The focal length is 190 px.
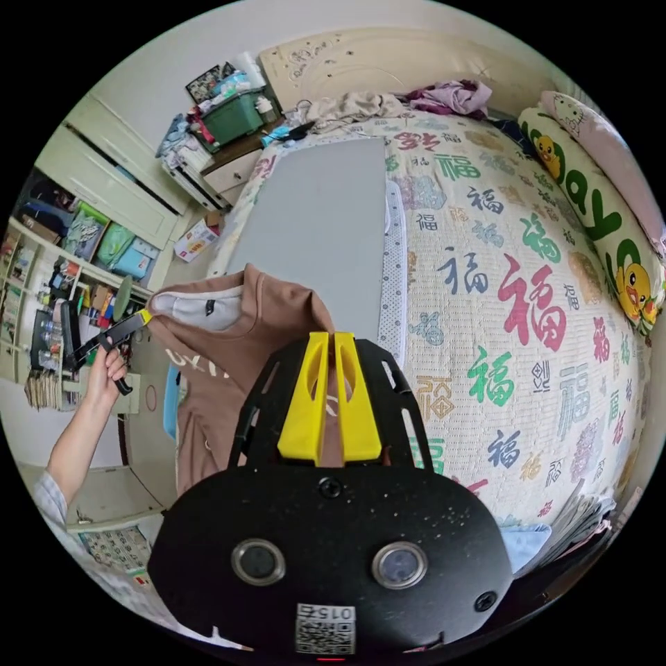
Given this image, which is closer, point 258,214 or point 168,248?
point 258,214

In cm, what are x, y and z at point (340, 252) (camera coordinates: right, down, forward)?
(1.6, -20.3, 43.8)

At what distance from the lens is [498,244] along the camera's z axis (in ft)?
1.122

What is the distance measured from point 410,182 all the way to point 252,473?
698 mm

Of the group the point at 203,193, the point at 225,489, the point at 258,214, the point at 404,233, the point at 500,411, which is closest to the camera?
the point at 225,489

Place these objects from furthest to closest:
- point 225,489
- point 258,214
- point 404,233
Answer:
point 258,214, point 404,233, point 225,489

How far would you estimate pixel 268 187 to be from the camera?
596 millimetres

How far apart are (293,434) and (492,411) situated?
0.387 m

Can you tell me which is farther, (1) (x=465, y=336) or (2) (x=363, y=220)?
(2) (x=363, y=220)

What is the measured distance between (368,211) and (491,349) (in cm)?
43.8

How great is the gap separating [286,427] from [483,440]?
0.388 metres

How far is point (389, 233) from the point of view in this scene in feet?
1.372

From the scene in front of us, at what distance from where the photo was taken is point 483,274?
333mm

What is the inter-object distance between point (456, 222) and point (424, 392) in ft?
1.376

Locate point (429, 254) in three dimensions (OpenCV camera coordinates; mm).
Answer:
(208, -182, 376)

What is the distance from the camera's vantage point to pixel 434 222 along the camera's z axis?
0.398 meters

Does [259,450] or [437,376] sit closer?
[259,450]

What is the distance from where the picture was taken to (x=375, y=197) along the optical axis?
0.453m

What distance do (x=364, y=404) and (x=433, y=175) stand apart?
714 millimetres

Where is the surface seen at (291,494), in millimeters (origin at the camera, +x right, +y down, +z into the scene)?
(-12, 43, 42)

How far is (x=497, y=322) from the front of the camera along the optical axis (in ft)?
1.004

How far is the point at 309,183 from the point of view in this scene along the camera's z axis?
53.6 centimetres

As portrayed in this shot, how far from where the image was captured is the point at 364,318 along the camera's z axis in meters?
0.386
